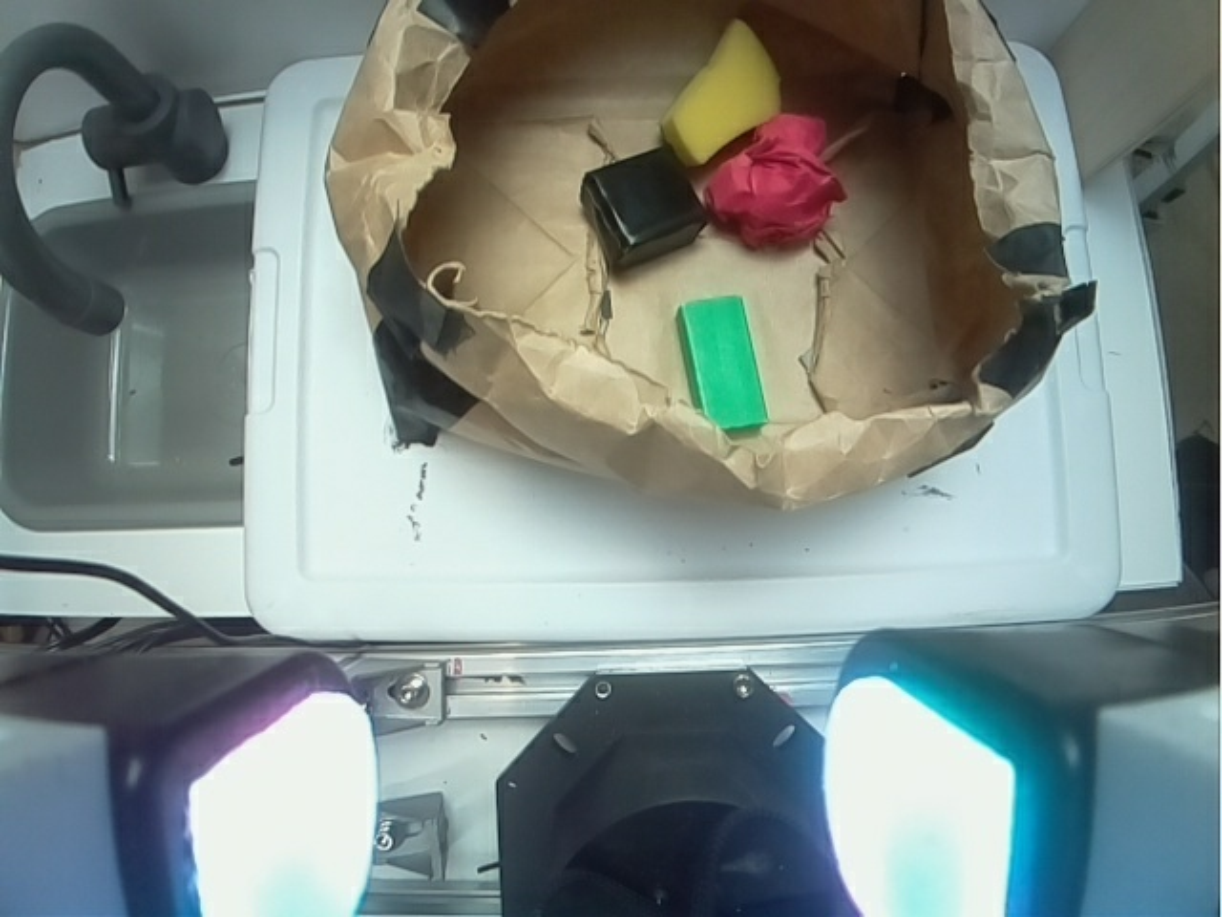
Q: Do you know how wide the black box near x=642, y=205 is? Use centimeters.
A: Approximately 4.7 cm.
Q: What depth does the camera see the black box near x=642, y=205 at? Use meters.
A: Maybe 0.279 m.
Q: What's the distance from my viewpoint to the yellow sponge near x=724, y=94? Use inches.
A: About 10.9 in.
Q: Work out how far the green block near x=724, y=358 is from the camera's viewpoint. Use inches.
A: The green block near x=724, y=358 sits about 11.2 in away.
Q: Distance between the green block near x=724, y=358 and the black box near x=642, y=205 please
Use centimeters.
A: approx 7.8 cm
